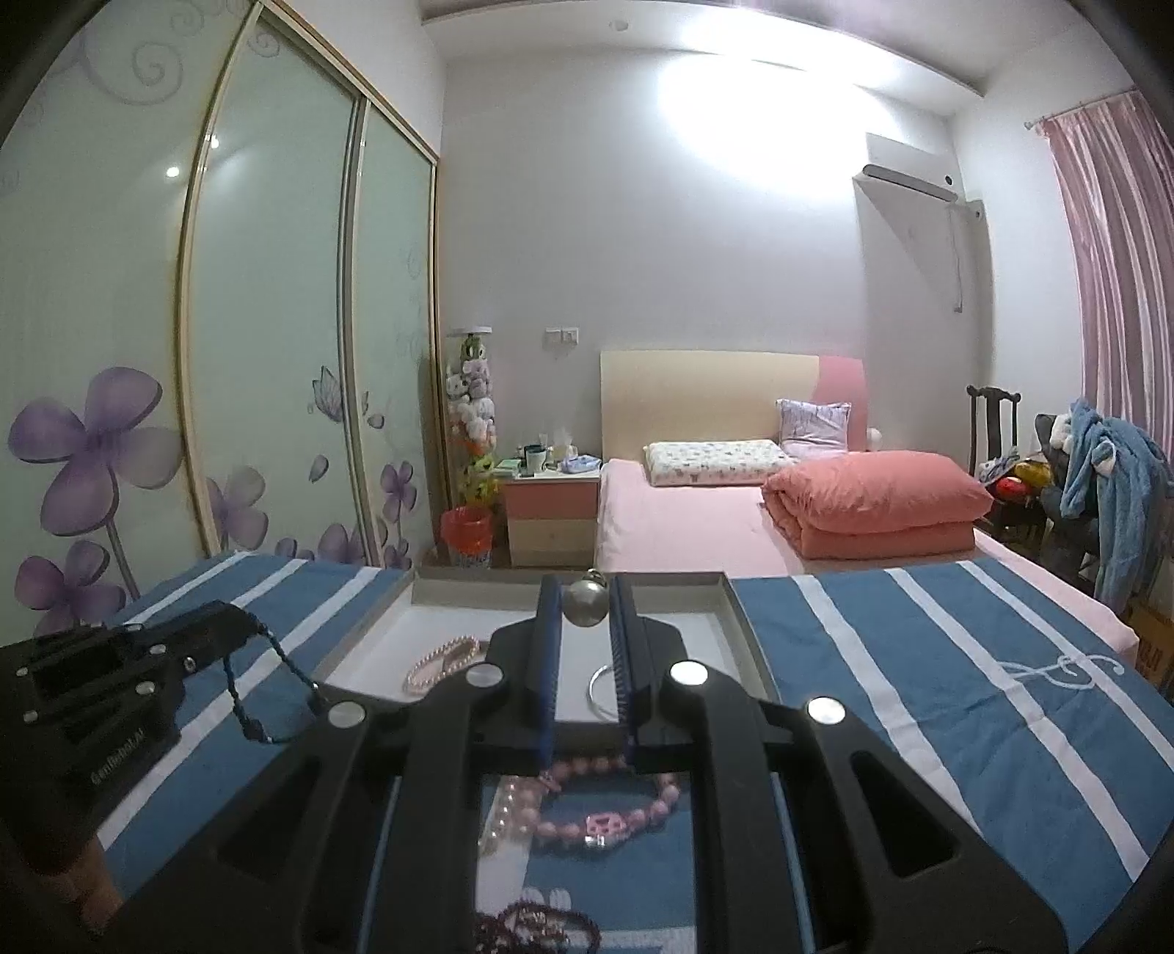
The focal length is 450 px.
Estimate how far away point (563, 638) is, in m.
0.39
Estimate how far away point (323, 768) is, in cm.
5.0
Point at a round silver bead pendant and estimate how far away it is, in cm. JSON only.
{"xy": [585, 602], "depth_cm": 11.9}
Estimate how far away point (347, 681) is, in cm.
30.6
